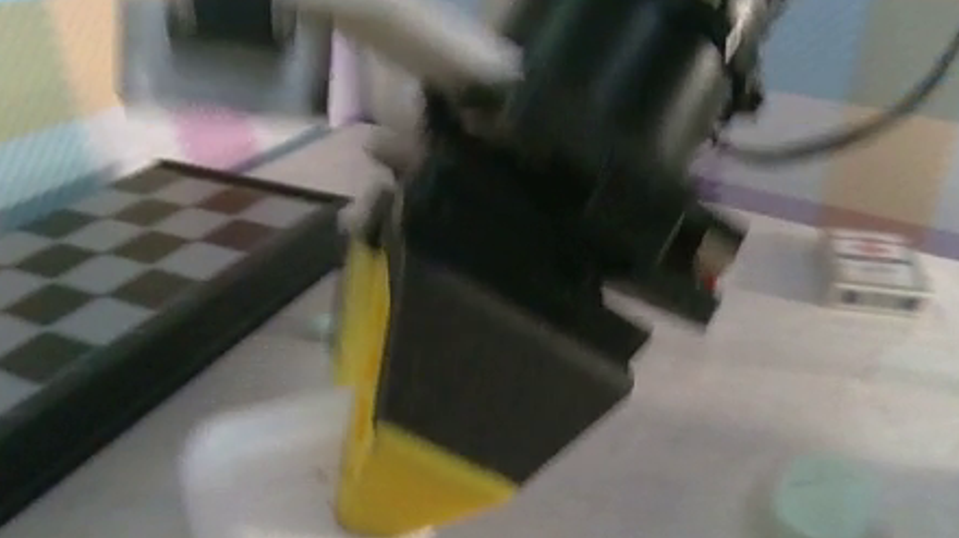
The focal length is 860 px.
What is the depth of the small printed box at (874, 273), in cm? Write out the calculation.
Physical size ≈ 6.3 cm
Edge pixels: (827, 273), (923, 273)
Apparent size = 923 - 827 = 96 px
Distance = focal length × physical size / apparent size = 860 × 6.3 / 96 = 56.4 cm
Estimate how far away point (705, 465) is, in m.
0.434
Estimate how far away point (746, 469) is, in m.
0.430
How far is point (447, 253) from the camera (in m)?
0.170
